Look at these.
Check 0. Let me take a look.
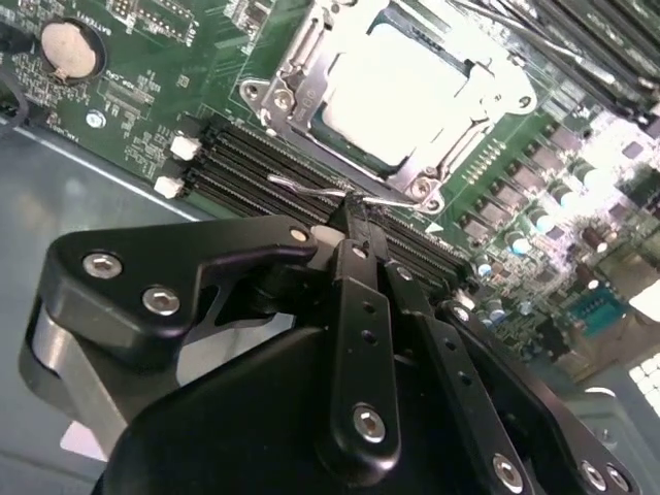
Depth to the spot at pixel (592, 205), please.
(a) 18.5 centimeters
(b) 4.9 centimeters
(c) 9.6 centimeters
a
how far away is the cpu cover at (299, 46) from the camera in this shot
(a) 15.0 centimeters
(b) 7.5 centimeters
a
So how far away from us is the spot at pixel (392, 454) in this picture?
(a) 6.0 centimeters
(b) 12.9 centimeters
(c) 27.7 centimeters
a
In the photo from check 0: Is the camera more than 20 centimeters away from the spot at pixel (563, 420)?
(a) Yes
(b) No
b
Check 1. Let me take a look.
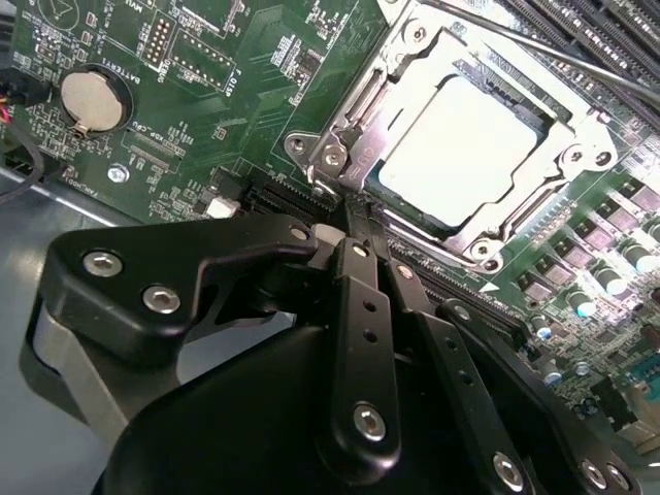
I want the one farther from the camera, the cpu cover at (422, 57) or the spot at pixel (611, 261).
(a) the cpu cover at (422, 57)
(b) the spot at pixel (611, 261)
b
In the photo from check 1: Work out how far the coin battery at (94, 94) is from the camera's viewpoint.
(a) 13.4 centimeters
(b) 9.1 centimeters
a
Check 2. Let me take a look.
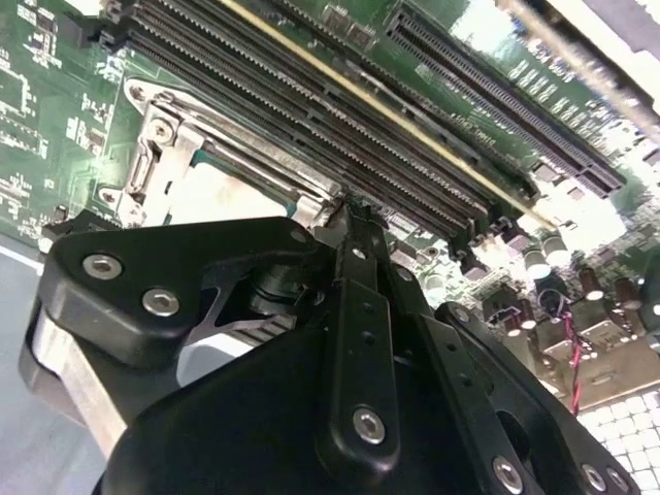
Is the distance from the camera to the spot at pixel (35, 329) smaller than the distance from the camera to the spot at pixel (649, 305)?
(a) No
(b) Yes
b
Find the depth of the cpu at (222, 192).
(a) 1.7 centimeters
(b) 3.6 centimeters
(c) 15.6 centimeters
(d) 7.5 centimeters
c
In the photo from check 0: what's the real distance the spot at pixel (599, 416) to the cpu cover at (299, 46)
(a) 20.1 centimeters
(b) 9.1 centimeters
a
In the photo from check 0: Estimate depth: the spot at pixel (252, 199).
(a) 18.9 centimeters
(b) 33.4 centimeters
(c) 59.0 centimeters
a
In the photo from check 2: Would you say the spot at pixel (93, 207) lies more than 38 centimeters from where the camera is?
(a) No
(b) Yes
a
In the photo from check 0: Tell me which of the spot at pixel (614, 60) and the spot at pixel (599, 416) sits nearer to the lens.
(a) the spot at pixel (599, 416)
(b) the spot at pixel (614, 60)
b
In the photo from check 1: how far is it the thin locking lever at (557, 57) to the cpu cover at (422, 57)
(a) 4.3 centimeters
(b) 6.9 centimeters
a
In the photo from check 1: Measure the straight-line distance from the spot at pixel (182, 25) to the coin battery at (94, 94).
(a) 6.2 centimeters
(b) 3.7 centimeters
b
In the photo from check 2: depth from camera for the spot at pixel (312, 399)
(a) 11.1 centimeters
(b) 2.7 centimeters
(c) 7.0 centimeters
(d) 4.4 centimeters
c
